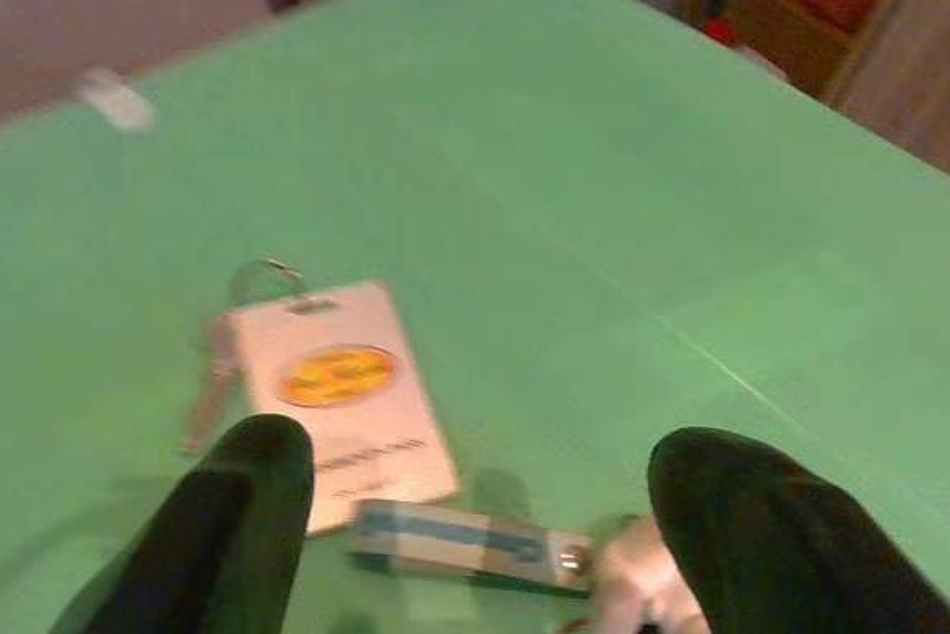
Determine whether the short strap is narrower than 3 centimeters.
Yes
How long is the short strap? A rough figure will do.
6 centimeters
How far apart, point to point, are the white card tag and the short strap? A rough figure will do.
6 centimeters
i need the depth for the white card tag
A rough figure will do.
20 centimeters
